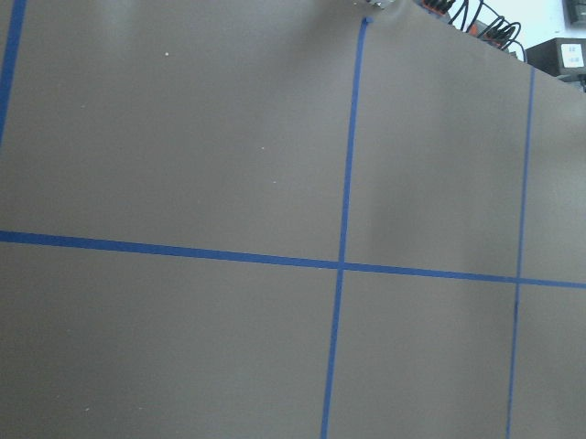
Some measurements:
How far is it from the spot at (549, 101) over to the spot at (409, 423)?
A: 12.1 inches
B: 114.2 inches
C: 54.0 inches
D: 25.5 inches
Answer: D: 25.5 inches
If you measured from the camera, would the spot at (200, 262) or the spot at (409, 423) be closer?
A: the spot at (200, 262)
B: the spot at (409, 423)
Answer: A: the spot at (200, 262)
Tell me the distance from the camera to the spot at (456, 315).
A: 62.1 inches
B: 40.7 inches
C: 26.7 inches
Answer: C: 26.7 inches
